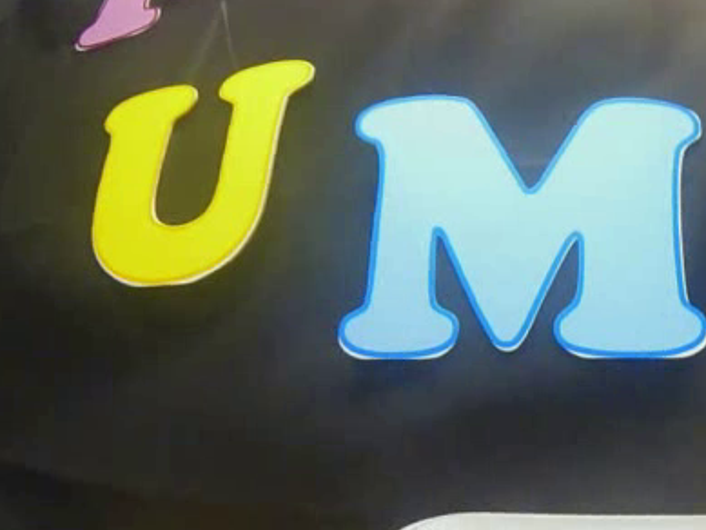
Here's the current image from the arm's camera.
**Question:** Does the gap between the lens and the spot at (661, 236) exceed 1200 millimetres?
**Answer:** no

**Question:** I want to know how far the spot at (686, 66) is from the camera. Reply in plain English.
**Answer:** The z-distance from the camera to the spot at (686, 66) is 523 millimetres.

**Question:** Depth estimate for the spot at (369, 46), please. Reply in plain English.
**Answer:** The z-distance from the camera to the spot at (369, 46) is 648 millimetres.

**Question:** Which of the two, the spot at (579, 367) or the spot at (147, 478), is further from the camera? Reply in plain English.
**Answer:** In this photo, of the spot at (579, 367) and the spot at (147, 478), the more distant one is the spot at (147, 478).

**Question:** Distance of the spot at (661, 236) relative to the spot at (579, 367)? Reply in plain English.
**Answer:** distance from the spot at (579, 367) to the spot at (661, 236) is roughly 162 millimetres

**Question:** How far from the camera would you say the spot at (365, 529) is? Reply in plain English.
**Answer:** By my estimate, the spot at (365, 529) is 535 millimetres from the camera.

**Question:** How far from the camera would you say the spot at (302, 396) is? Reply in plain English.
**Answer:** From the viewpoint of this photo, the spot at (302, 396) is 578 millimetres away.

